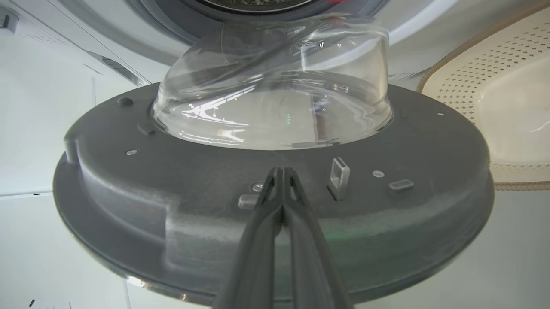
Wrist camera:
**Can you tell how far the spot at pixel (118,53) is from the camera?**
11.3 inches

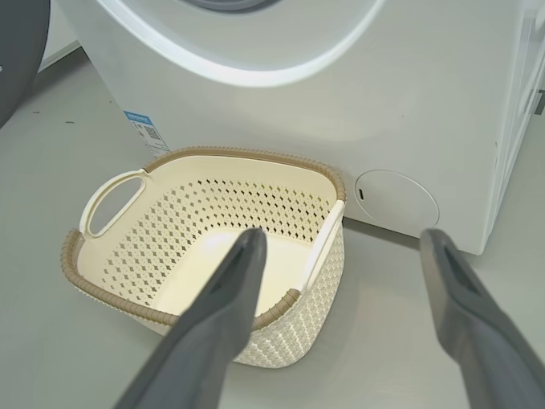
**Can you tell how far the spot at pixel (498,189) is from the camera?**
17.2 inches

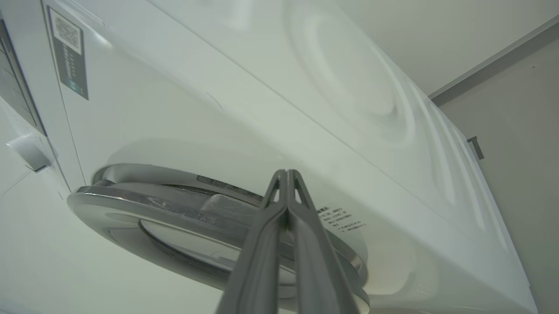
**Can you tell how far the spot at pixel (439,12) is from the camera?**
19.5 inches

